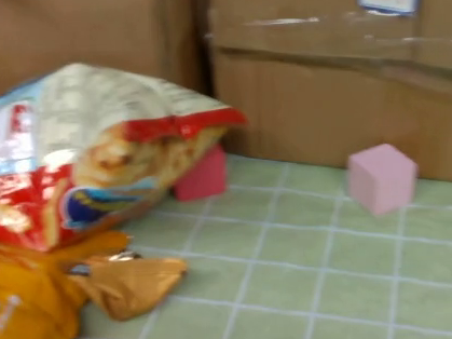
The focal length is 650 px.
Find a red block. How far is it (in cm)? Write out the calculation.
Position in the image: (201, 175)
Opposite edges: (185, 201), (225, 163)
Size in the image = sqrt((225 - 185)^2 + (201 - 163)^2) = 55 px
True size ≈ 4.2 cm
Depth = focal length * true size / size in the image = 650 * 4.2 / 55 = 49.6 cm
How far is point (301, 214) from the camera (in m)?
0.487
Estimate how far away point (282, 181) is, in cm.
51.8
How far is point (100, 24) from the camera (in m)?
0.452
